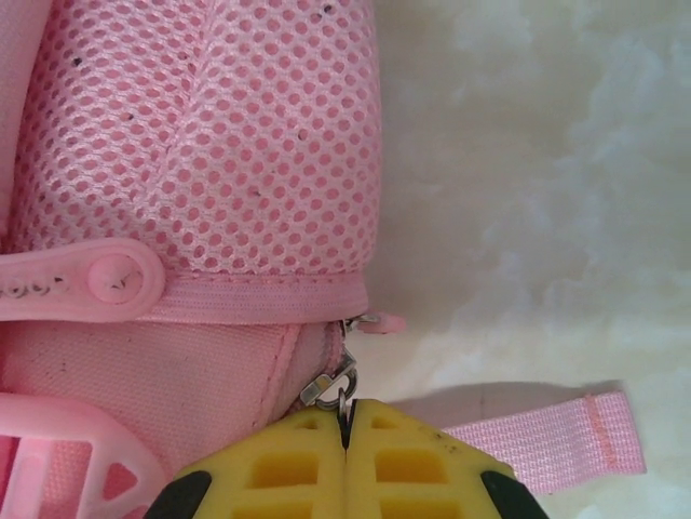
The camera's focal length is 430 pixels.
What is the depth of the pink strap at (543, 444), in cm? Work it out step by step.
Actual size ≈ 2.6 cm
Endpoints: (536, 410), (554, 491)
Size in the image = √((554 - 536)² + (491 - 410)²) = 83 px
Distance = focal length × actual size / size in the image = 430 × 2.6 / 83 = 13.5 cm
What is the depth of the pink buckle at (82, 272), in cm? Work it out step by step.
Actual size ≈ 1.2 cm
Endpoints: (82, 242), (82, 321)
Size in the image = 321 - 242 = 79 px
Distance = focal length × actual size / size in the image = 430 × 1.2 / 79 = 6.5 cm
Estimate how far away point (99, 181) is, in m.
0.070
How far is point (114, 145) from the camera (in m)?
0.072
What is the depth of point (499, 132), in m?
0.148
